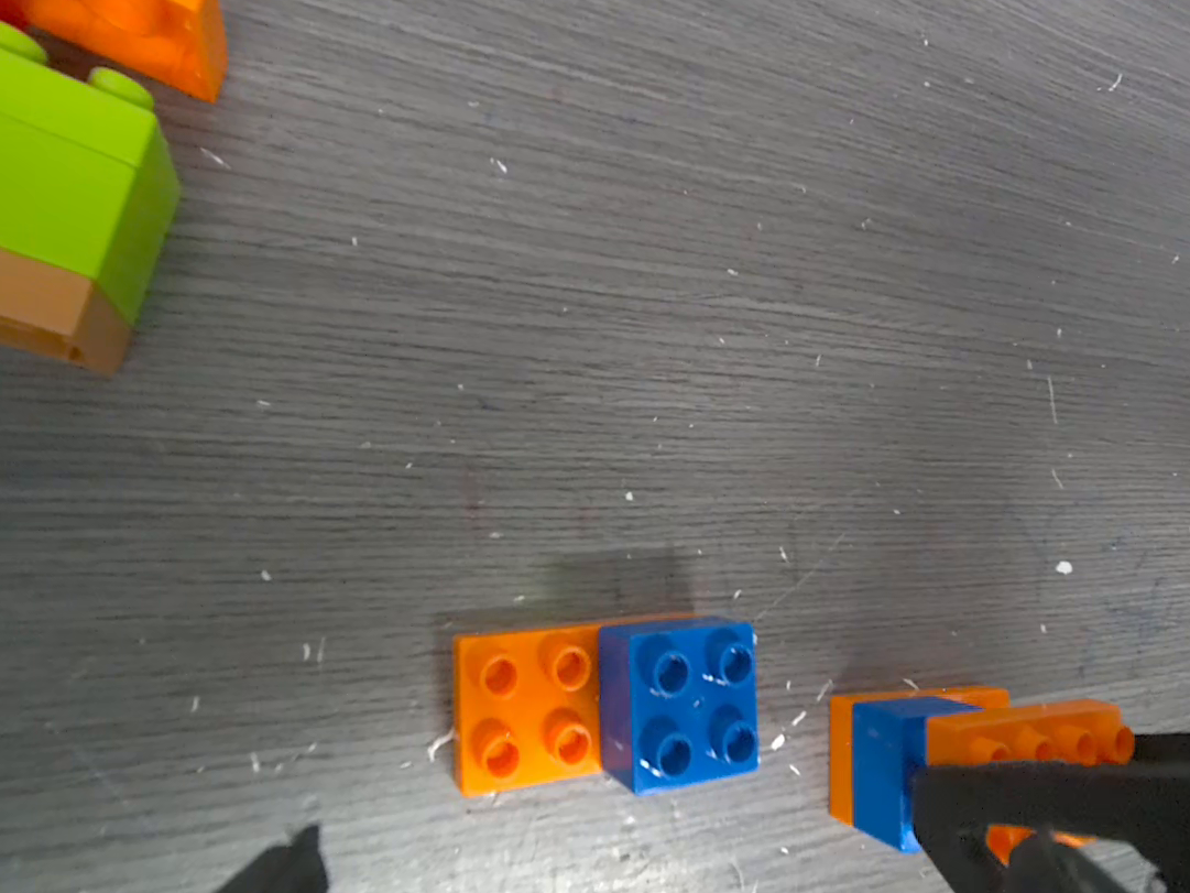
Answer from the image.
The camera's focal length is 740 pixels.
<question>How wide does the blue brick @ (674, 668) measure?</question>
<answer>About 0.035 m.</answer>
